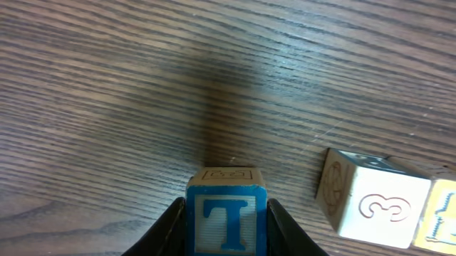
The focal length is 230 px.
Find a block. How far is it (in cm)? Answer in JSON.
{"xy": [225, 188], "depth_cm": 8.3}
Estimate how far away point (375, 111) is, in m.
0.113
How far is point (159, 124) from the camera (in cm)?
11.7
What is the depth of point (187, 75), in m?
0.113
